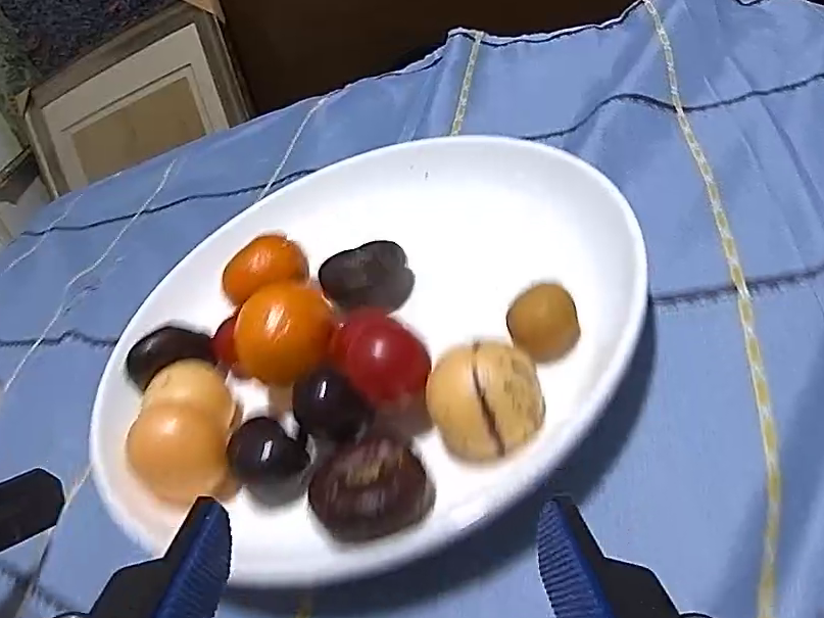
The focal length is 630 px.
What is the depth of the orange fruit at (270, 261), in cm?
31.5
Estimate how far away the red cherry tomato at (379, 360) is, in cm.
22.1
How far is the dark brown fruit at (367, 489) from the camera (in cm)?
21.2
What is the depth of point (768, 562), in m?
0.148
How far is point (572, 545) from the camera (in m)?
0.102
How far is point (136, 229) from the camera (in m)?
0.517
